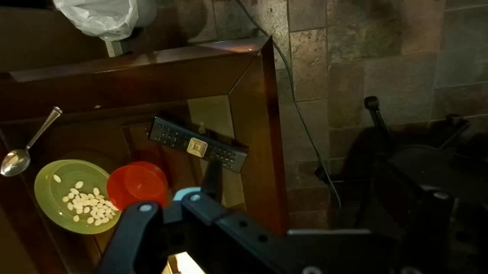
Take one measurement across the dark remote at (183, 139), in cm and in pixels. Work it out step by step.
Real span ≈ 18.3 cm
Edge pixels: (151, 127), (243, 161)
Span in pixels = sqrt((243 - 151)^2 + (161 - 127)^2) = 98 px
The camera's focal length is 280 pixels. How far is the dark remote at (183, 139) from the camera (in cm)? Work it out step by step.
Distance from the camera = focal length * real span / span in pixels = 280 * 18.3 / 98 = 52.3 cm
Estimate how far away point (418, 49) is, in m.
1.21
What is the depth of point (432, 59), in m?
1.22
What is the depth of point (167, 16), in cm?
126.1
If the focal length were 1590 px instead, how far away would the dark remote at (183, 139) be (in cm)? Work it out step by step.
Distance from the camera = focal length * real span / span in pixels = 1590 * 18.3 / 98 = 296.9 cm
